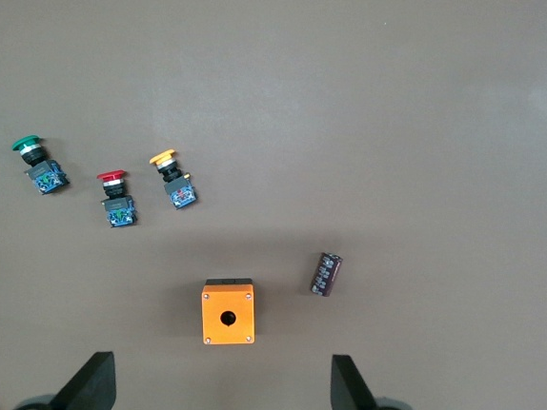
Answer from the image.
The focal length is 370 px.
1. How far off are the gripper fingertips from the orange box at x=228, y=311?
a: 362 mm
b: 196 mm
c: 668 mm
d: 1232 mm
a
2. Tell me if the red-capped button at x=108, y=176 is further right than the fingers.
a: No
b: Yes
a
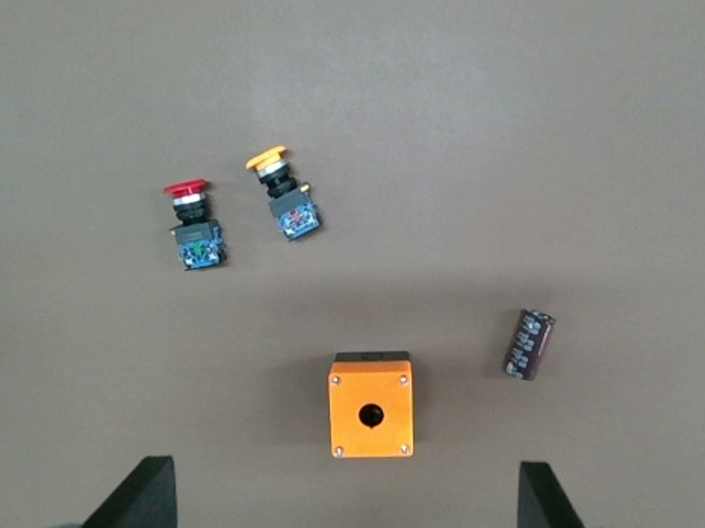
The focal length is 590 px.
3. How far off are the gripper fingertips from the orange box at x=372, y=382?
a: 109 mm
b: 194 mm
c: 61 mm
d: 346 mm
d
